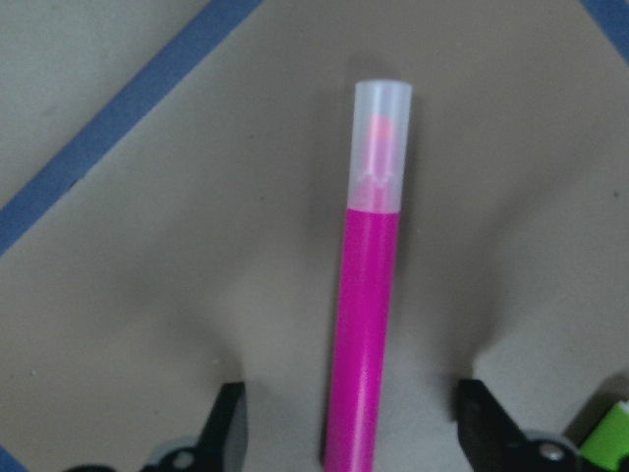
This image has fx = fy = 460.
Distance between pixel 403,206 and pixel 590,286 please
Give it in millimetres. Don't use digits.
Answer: Sixty-four millimetres.
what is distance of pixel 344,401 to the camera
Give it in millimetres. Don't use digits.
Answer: One hundred forty-one millimetres.
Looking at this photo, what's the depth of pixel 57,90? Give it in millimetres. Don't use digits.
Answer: One hundred thirty-six millimetres.
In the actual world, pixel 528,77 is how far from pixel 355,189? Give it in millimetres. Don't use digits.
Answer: Sixty millimetres.
